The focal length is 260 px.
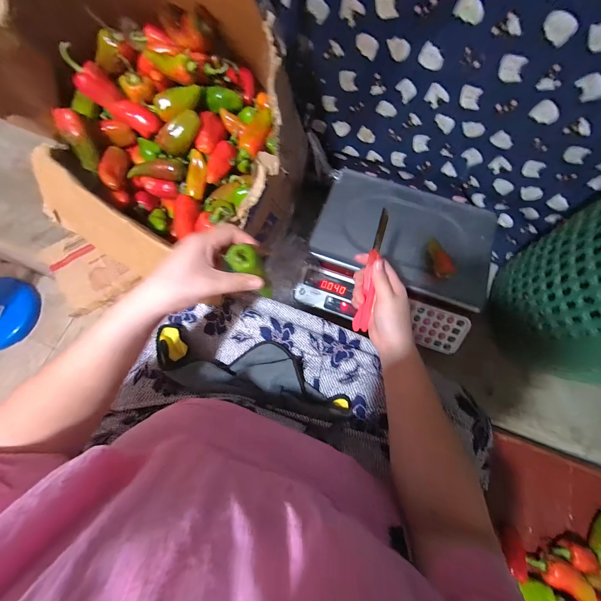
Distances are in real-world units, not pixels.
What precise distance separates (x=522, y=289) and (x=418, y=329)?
196mm

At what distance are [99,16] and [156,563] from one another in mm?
651

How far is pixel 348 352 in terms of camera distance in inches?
16.67

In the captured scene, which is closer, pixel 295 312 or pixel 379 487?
pixel 379 487

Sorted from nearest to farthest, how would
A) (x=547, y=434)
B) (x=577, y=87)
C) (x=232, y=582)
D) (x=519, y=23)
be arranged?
(x=232, y=582) → (x=519, y=23) → (x=577, y=87) → (x=547, y=434)

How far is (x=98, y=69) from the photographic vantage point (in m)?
0.378

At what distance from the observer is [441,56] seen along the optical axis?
377 millimetres

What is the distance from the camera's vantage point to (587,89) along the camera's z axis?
35.6cm

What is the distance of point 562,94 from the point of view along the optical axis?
14.59 inches

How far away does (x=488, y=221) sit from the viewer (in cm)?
55.9

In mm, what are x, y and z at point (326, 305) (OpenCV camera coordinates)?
(53, 11, 538)

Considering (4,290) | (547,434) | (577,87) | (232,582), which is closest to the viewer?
(232,582)

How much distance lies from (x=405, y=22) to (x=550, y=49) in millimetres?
188

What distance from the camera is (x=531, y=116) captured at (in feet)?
1.329

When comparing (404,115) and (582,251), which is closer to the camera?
(582,251)

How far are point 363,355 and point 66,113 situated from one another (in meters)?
0.551

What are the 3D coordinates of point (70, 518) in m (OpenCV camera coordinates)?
(-0.157, 0.149, 0.180)

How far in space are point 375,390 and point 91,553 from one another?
336 mm

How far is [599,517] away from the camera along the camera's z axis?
456 mm

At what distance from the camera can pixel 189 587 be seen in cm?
15.2

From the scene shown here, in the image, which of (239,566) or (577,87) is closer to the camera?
(239,566)

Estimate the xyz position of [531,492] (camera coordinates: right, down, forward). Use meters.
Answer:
(0.428, 0.356, 0.487)

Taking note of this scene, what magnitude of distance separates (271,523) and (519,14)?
608 mm
